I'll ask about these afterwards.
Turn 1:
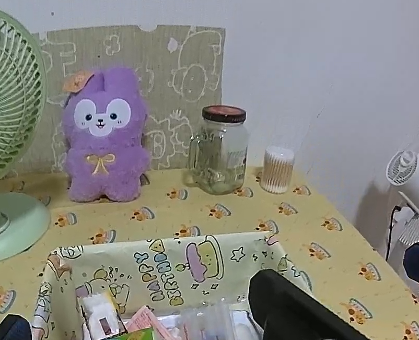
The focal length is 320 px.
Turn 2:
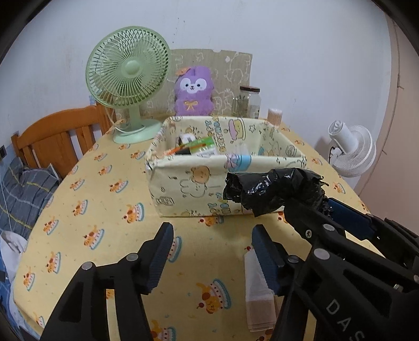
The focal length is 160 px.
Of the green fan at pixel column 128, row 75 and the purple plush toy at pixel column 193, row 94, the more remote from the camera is the purple plush toy.
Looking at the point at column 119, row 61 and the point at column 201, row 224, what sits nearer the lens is the point at column 201, row 224.
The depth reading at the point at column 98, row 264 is 15 centimeters.
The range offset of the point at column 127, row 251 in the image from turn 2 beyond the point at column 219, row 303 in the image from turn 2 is 4 centimeters.
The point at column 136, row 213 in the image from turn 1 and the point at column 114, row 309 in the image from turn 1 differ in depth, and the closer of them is the point at column 114, row 309 in the image from turn 1.
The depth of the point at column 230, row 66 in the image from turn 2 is 54 centimeters.
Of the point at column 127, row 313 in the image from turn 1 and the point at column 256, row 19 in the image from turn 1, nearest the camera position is the point at column 127, row 313 in the image from turn 1.
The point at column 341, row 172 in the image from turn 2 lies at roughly 60 centimeters from the camera.
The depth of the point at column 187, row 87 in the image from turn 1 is 59 centimeters.
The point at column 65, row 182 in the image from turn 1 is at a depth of 55 centimeters.
